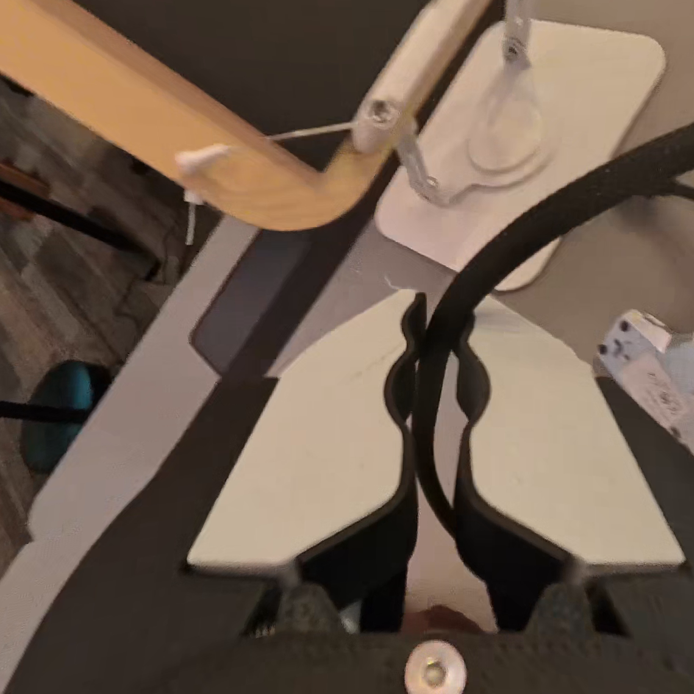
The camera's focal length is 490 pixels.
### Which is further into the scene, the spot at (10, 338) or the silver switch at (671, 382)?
spot at (10, 338)

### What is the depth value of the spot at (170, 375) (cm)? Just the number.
55

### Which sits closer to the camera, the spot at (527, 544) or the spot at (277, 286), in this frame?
spot at (527, 544)

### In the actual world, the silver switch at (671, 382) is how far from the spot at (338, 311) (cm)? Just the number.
28

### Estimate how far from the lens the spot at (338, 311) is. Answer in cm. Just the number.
44

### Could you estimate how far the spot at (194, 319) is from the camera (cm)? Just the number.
55

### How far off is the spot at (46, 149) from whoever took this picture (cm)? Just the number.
265

